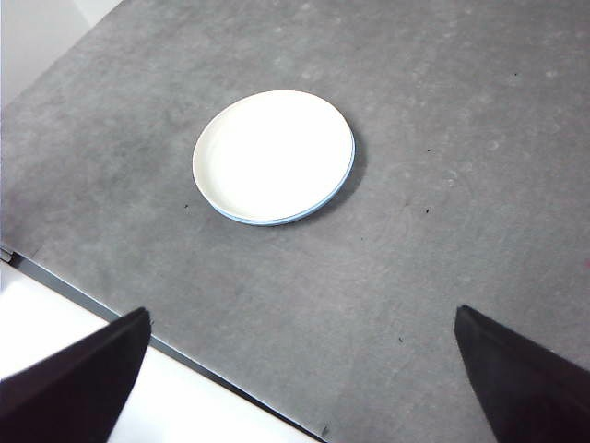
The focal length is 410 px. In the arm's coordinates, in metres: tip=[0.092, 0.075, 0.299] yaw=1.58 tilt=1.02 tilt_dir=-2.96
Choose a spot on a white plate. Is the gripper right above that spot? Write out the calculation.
White plate: at (272, 152)
Where the gripper would land: below the image
Gap right in the image ≈ -0.112 m
Gap up in the image ≈ 0.339 m
Image right, in the arm's axes = (cos(yaw), sin(yaw)) = (cos(1.58), sin(1.58)) = (-0.009, 1.000)
Image up, in the arm's axes = (-sin(yaw), cos(yaw)) = (-1.000, -0.009)
Move = gap right × image right + gap up × image up = -0.112 × (-0.009, 1.000) + 0.339 × (-1.000, -0.009) = (-0.338, -0.115) m
Target = tip + move = (0.092, 0.075) + (-0.338, -0.115) = (-0.246, -0.040) m
Distance to move = √((-0.338)² + (-0.115)²) = 0.357 m
Lined up (within 0.02 m)? 0.357 ≥ 0.02, so no
